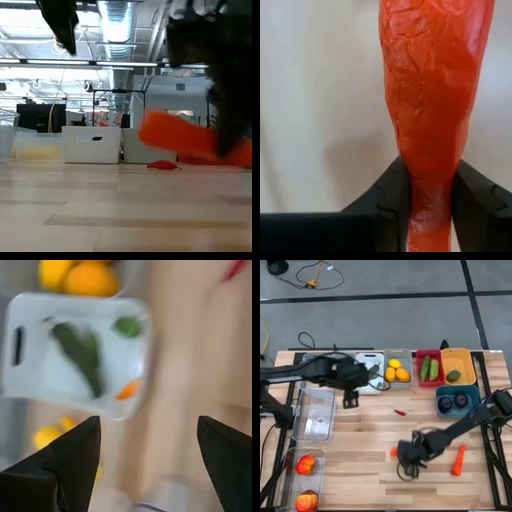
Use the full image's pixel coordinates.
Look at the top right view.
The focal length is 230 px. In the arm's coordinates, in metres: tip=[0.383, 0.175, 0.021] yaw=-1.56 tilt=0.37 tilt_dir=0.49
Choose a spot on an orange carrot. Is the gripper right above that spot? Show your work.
Orange carrot: pixel (434, 83)
Spot straight below the gripper: (427, 166)
Offset right in the image ≈ 0.005 m
Offset up in the image ≈ 0.033 m
Image right, in the arm's axes = (cos(yaw), sin(yaw)) = (cos(-1.56), sin(-1.56)) = (0.011, -1.000)
Image up, in the arm's axes = (-sin(yaw), cos(yaw)) = (1.000, 0.011)
Move = offset right · image right + offset up · image up = 0.005 · (0.011, -1.000) + 0.033 · (1.000, 0.011) = (0.033, -0.005) m
Goal = tip + move = (0.383, 0.175) + (0.033, -0.005) = (0.416, 0.170) m
Length of the move = √(0.033² + (-0.005)²) = 0.033 m
Lined up (within 0.02 m)? 0.033 ≥ 0.02, so no
